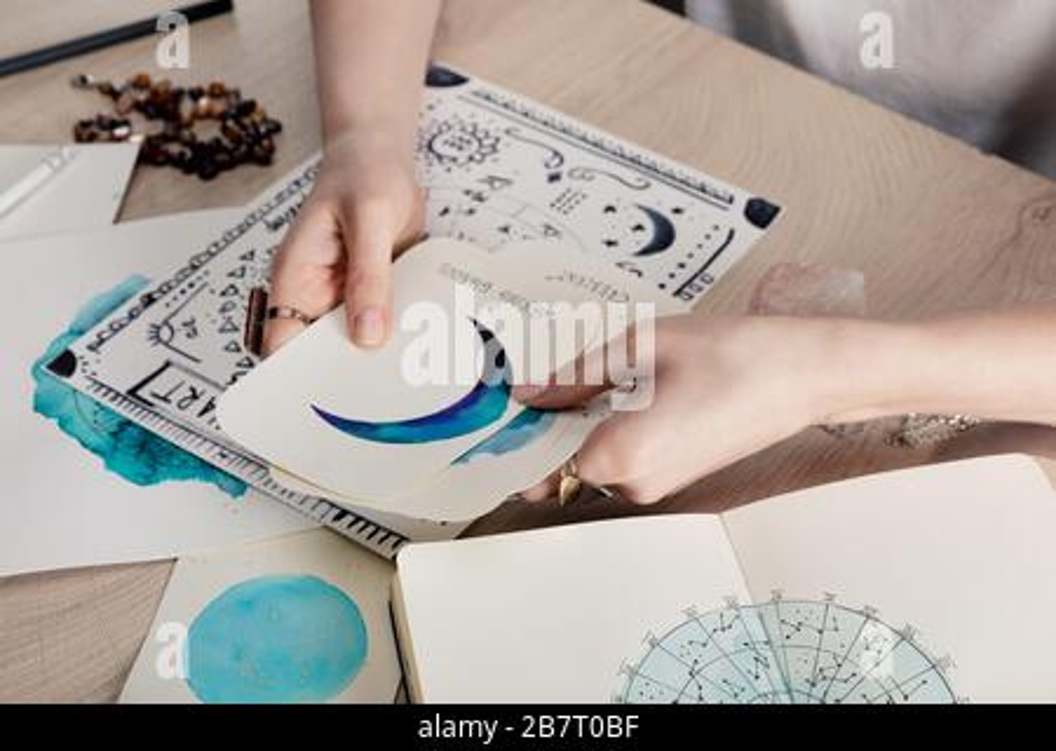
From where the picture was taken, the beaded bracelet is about 914 millimetres away.
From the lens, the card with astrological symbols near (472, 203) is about 877 millimetres away.
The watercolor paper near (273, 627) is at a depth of 712 millimetres.
